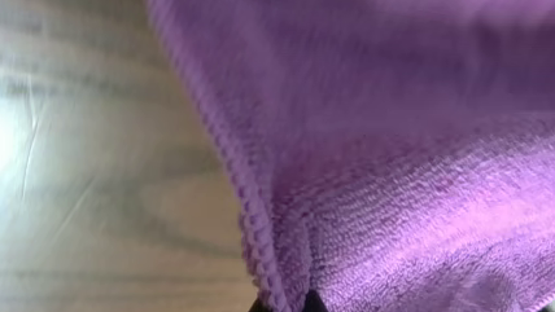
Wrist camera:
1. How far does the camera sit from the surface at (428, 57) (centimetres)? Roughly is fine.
Somewhere near 16 centimetres.
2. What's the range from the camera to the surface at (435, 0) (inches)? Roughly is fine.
Close to 6 inches.
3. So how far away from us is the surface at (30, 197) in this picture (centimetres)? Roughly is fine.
Looks like 13 centimetres.
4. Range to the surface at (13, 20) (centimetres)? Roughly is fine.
That's 10 centimetres.
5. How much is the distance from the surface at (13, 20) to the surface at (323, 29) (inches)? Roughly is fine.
Roughly 3 inches.
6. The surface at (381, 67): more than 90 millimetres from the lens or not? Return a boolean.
True
